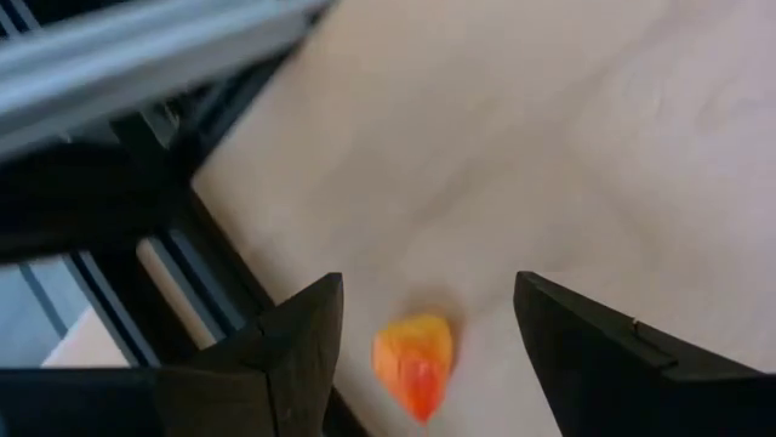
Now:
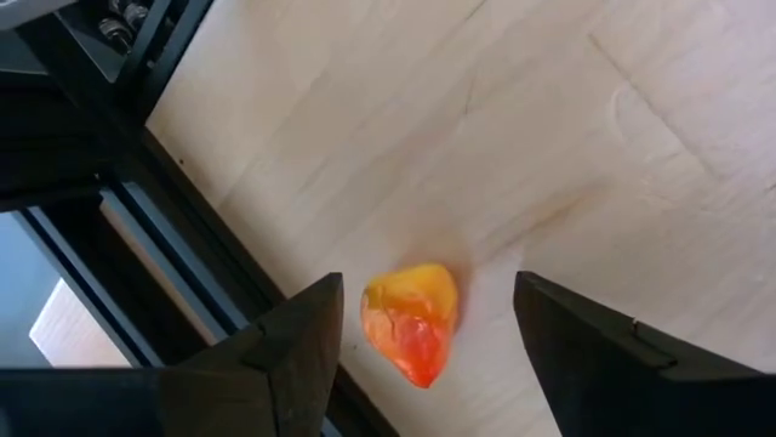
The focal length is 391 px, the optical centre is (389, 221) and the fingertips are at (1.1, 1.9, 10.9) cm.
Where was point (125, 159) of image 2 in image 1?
[173, 212]
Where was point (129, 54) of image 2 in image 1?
[181, 124]
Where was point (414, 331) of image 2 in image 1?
[416, 372]
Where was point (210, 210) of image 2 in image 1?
[237, 257]
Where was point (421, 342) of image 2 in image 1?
[421, 382]
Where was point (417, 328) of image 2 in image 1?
[419, 369]
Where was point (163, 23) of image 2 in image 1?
[217, 102]
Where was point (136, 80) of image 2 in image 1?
[189, 148]
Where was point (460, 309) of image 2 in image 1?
[455, 355]
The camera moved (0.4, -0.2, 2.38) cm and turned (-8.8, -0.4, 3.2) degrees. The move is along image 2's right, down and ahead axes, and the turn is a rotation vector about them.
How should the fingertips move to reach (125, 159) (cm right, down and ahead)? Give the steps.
In image 1: (173, 212)
Lens distortion: small
Without the rotation = (173, 212) rotated by (8.8, 0.4, -3.2) degrees = (172, 164)
Shift in x = 172 - 125 = 47 px
Pixels from centre = 172 - 389 = -217 px
Depth = (focal length × move right - pixels from centre × move ahead) / shift = (391 × 0.4 - (-217) × 2.38) / 47 = (156.4 - (-516.46)) / 47 = 672.86 / 47 = 14.3 cm
Right of the camera = (x - centre x) × depth / focal length = (125 - 389) × 14.3 / 391 = -9.7 cm
Down from the camera = (y - centre y) × depth / focal length = (159 - 221) × 14.3 / 391 = -2.3 cm
Offset = (right, down, depth) - fingertips = (-9.7, -2.3, 14.3) - (1.1, 1.9, 10.9) = (-10.8, -4.2, 3.4) cm
Between the fingers? no
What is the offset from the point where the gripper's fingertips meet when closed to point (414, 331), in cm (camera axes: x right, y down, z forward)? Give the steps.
In image 1: (416, 372)
Lens distortion: small
Without the rotation = (416, 372) rotated by (8.8, 0.4, -3.2) degrees = (424, 305)
Shift in y = 305 - 331 = -26 px
Pixels from centre = 305 - 221 = 84 px
Depth = (focal length × move down - pixels from centre × move ahead) / shift = (391 × (-0.2) - 84 × 2.38) / (-26) = (-78.2 - 199.92) / (-26) = -278.12 / (-26) = 10.7 cm
Right of the camera = (x - centre x) × depth / focal length = (414 - 389) × 10.7 / 391 = 0.7 cm
Down from the camera = (y - centre y) × depth / focal length = (331 - 221) × 10.7 / 391 = 3.0 cm
Offset = (right, down, depth) - fingertips = (0.7, 3.0, 10.7) - (1.1, 1.9, 10.9) = (-0.4, 1.1, -0.2) cm
Between the fingers? maybe
